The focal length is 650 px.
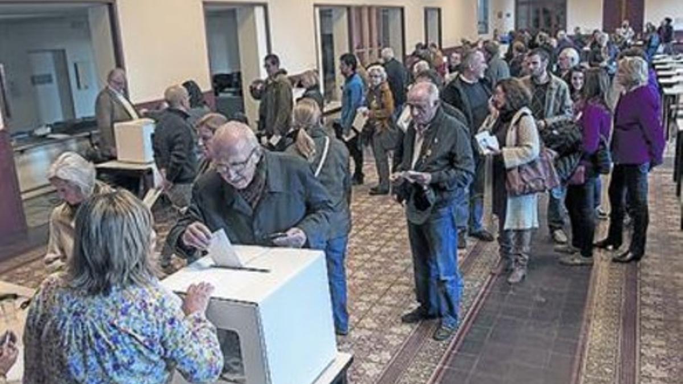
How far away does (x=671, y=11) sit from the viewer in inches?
838

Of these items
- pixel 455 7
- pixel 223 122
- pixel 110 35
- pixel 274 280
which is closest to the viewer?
pixel 274 280

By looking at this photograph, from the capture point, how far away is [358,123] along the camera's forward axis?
6.88 m

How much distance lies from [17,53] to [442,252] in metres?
8.11

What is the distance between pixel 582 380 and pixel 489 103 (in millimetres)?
2357

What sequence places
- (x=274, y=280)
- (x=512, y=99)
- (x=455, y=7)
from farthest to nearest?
(x=455, y=7)
(x=512, y=99)
(x=274, y=280)

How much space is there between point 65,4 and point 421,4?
384 inches

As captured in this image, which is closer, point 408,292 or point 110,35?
point 408,292

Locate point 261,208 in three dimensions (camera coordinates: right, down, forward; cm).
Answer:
(-28, 6, 231)

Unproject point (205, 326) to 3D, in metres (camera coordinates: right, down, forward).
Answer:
(-0.33, 0.32, 1.56)

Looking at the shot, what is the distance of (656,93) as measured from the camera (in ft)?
14.2

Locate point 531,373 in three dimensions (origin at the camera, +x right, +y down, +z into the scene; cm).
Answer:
(94, 90, 321)

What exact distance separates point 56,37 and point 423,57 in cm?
558

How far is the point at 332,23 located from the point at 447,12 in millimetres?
6296

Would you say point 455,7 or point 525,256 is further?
point 455,7

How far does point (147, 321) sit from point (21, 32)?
925 cm

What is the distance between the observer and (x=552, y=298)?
404 cm

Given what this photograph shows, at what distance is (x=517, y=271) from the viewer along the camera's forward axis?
4.34 metres

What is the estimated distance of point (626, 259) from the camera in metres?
4.52

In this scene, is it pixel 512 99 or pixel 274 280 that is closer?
pixel 274 280

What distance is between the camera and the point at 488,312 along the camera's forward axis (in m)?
3.91

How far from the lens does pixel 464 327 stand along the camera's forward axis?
3734 mm

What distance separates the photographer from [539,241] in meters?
5.04
